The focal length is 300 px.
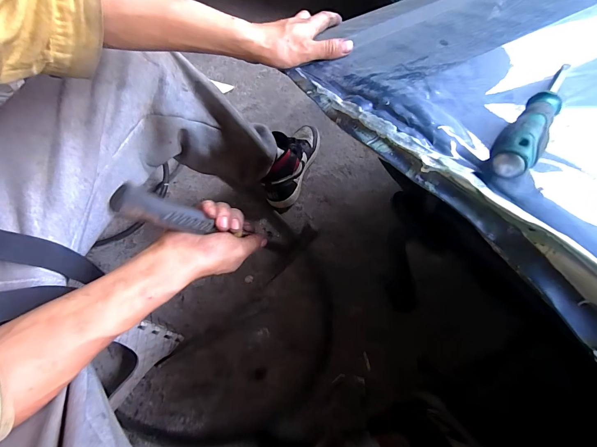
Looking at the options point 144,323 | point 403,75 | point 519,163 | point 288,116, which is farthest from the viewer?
point 288,116

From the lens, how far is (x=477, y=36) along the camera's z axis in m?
0.356

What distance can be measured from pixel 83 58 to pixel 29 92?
156 mm

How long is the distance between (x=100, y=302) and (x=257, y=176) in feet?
1.387

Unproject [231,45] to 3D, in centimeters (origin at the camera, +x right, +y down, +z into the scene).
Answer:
(-7.6, -20.4, 34.9)

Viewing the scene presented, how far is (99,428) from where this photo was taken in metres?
0.286

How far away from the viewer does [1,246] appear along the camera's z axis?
0.331 m

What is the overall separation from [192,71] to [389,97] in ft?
1.248

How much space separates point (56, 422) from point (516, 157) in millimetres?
432

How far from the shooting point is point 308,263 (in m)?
0.697

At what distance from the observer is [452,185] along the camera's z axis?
0.231 meters

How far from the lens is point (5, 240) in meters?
0.335

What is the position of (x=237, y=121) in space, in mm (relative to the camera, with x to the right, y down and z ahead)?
(-117, -195, 582)

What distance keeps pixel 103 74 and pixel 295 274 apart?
49.0 centimetres

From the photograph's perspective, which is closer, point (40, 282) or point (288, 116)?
point (40, 282)

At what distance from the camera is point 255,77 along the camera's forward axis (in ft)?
3.846

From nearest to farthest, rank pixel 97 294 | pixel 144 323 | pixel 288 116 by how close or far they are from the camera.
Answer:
pixel 97 294
pixel 144 323
pixel 288 116

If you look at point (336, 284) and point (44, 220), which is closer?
point (44, 220)

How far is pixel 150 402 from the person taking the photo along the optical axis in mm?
580

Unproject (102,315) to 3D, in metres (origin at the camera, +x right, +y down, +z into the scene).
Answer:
(-0.184, 0.086, 0.286)

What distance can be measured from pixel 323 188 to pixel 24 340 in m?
0.656

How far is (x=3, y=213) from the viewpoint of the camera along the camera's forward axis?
1.165 ft
